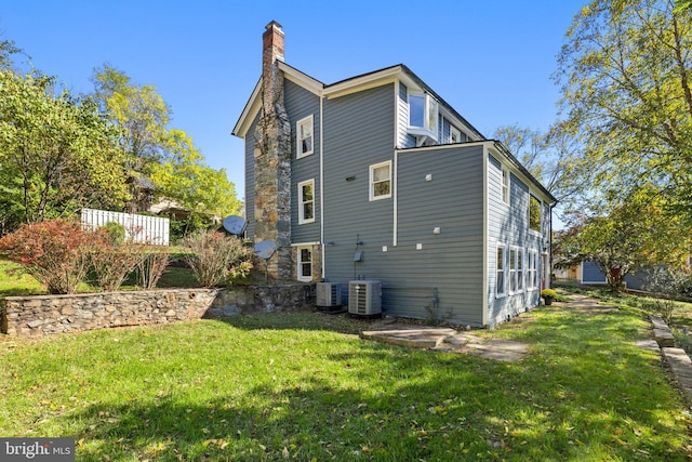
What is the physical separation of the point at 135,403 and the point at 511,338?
299 inches

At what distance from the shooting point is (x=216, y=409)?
12.5ft

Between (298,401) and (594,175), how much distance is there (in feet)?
47.9

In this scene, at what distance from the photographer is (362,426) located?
352 cm

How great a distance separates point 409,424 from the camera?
11.8 ft

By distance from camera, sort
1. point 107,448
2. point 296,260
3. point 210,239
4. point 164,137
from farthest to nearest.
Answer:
point 164,137, point 296,260, point 210,239, point 107,448

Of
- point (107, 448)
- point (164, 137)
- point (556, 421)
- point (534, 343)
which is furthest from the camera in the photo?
point (164, 137)

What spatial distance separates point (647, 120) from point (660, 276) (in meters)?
11.1

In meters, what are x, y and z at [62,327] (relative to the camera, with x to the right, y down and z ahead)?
(-5.95, 2.02, 6.91)

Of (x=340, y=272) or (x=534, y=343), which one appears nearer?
(x=534, y=343)

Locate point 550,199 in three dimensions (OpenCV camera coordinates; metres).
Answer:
(10.24, -1.57, 16.47)

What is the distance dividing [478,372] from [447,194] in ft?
18.4

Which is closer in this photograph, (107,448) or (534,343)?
(107,448)

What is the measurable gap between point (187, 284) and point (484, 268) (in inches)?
350

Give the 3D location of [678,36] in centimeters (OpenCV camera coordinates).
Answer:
(1086, -636, 1077)

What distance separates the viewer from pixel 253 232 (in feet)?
49.0

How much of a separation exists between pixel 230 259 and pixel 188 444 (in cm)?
744

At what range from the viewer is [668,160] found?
10.1 metres

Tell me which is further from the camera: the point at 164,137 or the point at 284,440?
the point at 164,137

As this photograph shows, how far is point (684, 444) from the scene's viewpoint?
329 cm

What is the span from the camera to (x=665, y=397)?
14.3 ft

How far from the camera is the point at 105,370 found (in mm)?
4895

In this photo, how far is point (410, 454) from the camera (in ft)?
9.99
